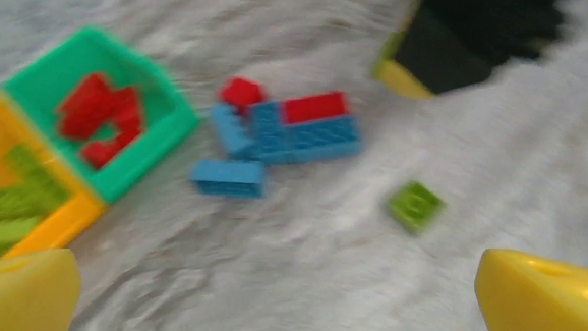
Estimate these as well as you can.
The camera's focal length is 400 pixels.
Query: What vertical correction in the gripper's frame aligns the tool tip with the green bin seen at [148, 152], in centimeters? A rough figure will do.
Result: Down by 12 centimeters.
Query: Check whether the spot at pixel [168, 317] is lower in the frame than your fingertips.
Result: Yes.
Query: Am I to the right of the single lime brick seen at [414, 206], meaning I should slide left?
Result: No.
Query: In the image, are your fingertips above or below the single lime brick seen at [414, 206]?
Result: Below.
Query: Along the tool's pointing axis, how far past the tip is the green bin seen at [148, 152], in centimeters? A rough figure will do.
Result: 26 centimeters.
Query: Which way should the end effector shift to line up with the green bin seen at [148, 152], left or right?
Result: Left.
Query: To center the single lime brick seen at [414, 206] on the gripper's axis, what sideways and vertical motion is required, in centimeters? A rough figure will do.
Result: Right by 11 centimeters, then down by 13 centimeters.
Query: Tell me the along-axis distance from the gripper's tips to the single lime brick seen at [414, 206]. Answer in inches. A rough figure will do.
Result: 8 inches.
